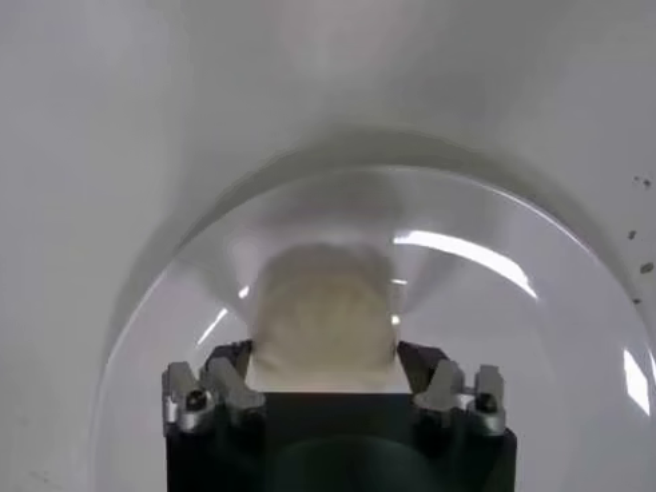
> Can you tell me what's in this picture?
A black and silver gripper is over a shiny, pale round dish on a light surface, with a rounded cream-coloured object between its fingers.
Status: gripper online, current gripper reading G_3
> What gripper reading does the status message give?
G_3
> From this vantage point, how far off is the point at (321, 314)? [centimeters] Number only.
23.6
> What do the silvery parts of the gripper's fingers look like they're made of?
Metal, by the look of it
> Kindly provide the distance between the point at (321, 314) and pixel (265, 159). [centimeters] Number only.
9.2
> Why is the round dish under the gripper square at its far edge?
It isn't square there; its far edge is curved.
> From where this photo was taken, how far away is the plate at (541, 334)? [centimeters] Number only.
25.7
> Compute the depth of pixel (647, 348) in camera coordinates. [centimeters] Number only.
25.1
